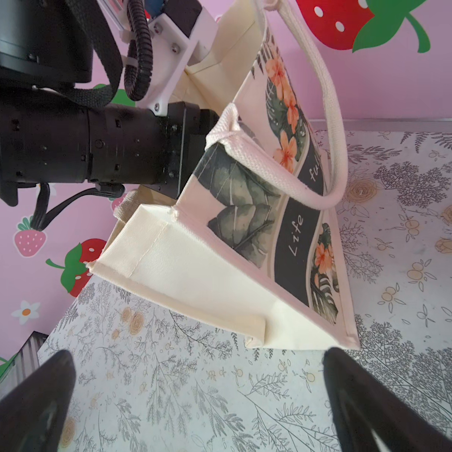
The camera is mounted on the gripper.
find the forward offset of the cream canvas bag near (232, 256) from the fingertips along the approach axis
[1] 79 millimeters
[2] 135 millimeters

[1]

Looking at the image, does the cream canvas bag sit to the right of the end effector?
[1] No
[2] Yes

[2]

